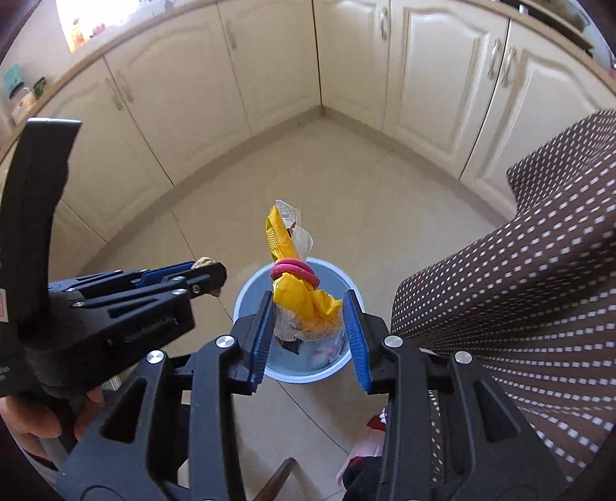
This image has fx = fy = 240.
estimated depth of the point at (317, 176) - 97.9 cm
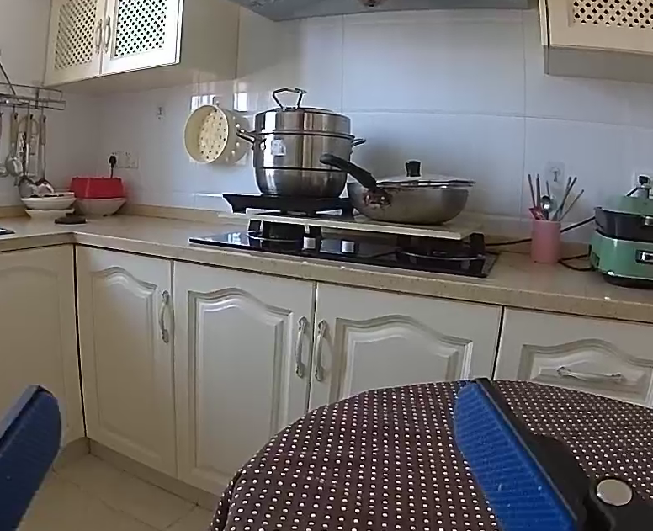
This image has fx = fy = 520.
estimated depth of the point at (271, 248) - 127.8 cm
